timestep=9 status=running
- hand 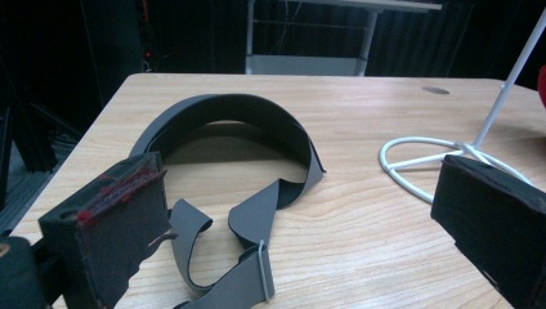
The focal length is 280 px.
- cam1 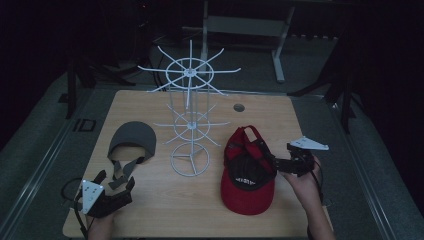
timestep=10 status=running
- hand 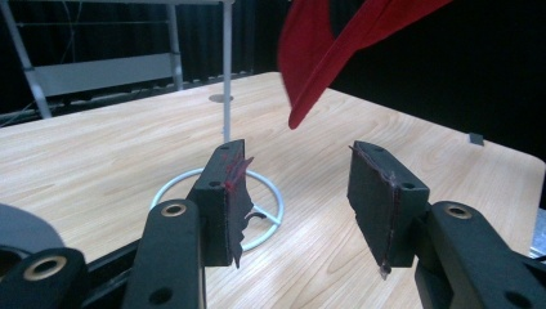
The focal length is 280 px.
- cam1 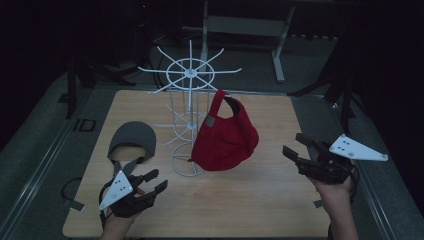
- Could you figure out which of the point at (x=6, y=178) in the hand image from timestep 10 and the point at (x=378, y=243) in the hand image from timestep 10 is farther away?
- The point at (x=6, y=178) in the hand image from timestep 10.
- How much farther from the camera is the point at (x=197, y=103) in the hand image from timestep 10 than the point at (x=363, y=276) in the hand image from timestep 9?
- 14.7 inches.
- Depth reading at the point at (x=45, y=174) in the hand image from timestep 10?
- 12.7 inches.
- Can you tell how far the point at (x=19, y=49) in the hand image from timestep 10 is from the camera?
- 49.2 inches.
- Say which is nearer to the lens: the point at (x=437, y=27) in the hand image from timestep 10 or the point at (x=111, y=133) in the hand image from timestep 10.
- The point at (x=111, y=133) in the hand image from timestep 10.
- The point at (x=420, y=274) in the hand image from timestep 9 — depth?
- 6.6 inches.
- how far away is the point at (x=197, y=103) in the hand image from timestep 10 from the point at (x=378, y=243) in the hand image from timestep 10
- 19.9 inches.
